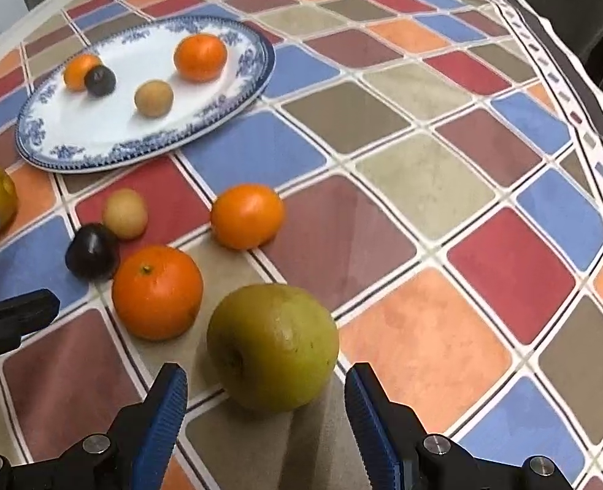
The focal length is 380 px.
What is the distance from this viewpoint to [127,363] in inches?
5.93

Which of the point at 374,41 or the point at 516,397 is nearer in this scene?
the point at 516,397

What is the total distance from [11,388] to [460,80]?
38.2cm

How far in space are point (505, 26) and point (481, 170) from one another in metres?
0.33

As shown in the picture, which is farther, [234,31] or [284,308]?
[234,31]

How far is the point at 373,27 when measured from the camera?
32.9 centimetres

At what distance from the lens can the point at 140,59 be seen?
28.4 centimetres

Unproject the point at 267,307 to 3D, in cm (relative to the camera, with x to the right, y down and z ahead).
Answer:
(-1.1, 2.0, 12.1)

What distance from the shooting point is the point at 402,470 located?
0.07 m

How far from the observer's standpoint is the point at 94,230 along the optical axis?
0.16 meters

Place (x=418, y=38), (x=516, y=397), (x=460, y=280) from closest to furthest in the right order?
(x=516, y=397), (x=460, y=280), (x=418, y=38)

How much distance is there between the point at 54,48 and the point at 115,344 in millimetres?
391

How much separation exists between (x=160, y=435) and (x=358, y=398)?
0.06m

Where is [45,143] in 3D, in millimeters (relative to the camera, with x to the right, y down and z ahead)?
(-179, -76, 217)

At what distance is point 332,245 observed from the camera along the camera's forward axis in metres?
0.19

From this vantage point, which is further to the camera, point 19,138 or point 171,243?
point 19,138

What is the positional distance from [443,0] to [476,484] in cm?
53.1

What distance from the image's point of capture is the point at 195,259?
0.593 ft

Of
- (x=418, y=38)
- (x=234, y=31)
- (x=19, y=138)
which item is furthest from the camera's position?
(x=418, y=38)

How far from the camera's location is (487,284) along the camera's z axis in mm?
179

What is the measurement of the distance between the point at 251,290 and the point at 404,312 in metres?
0.08

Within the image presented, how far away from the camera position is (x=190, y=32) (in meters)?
0.30

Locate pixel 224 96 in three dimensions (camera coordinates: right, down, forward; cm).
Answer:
(-5.0, -10.1, 23.8)
